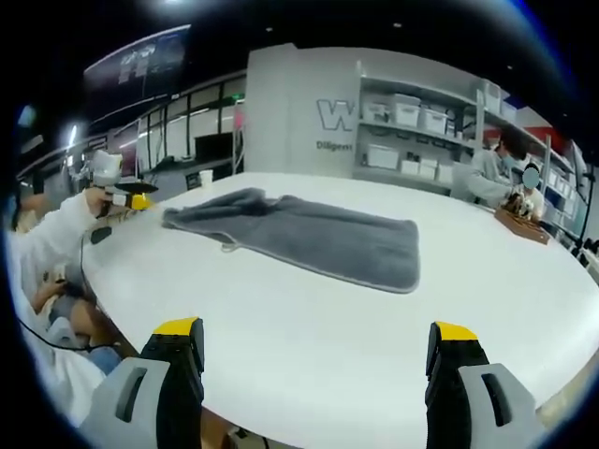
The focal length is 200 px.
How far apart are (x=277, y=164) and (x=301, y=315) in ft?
9.30

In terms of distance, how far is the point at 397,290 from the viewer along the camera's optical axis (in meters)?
0.29

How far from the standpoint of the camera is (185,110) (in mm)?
3178

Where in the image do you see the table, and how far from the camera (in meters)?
[328,346], 0.208 meters

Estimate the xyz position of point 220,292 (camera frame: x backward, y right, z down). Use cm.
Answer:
(-27.9, -14.1, 9.2)

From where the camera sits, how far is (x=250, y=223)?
491mm

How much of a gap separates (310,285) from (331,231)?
0.19 metres

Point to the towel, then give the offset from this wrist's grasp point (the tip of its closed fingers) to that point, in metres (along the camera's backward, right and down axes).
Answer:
[309, 234], offset (-0.325, -0.014, -0.054)

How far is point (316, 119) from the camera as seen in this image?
2478 millimetres

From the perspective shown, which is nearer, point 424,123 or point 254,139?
point 424,123

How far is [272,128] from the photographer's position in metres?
2.56

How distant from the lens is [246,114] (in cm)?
248.0

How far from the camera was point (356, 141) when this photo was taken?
1922 millimetres

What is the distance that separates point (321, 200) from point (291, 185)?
26.8 centimetres

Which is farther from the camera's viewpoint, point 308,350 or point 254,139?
point 254,139

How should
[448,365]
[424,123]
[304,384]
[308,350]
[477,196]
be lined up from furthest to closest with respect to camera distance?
[424,123], [477,196], [308,350], [304,384], [448,365]

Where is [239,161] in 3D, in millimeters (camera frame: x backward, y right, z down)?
(-2708, -1074, -1089)

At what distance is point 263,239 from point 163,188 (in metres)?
2.28

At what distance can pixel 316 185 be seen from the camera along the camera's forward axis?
0.94 meters
